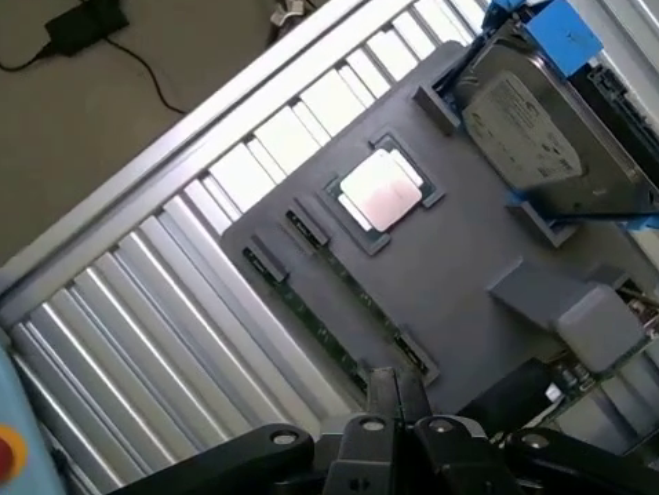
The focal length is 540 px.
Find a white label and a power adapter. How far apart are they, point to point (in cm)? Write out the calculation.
White label: at (510, 127), depth ≈ 27.9 cm
Power adapter: at (97, 17), depth ≈ 119.8 cm
Gap across the image ≈ 76.9 cm
Depth gap = 119.8 − 27.9 = 91.9 cm
Distance = √(gap across the image² + depth gap²) = √(76.9² + 91.9²) = 119.8 cm
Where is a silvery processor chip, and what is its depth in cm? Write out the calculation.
Pixel: (382, 188)
Edges: (351, 215), (410, 165)
Apparent span = √((410 − 351)² + (215 − 165)²) = 77 px
True span ≈ 4.9 cm
Depth = focal length × true span / apparent span = 540 × 4.9 / 77 = 34.4 cm
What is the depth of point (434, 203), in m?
0.36
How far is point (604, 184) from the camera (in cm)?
23.7
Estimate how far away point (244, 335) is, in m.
0.37
